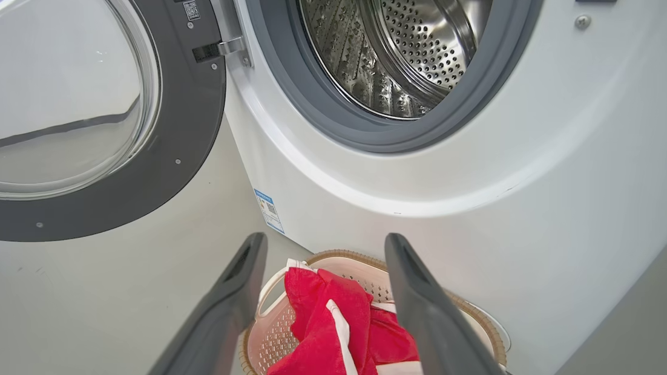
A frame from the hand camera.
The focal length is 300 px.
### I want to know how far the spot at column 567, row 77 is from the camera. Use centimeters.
21.9 centimeters

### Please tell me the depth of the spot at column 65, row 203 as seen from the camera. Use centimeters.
39.4 centimeters

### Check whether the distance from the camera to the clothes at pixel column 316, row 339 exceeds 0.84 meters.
nope

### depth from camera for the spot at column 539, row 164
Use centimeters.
25.2 centimeters

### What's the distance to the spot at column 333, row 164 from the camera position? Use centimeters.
45.8 centimeters

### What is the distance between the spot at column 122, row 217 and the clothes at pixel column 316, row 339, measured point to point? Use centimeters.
36.1 centimeters

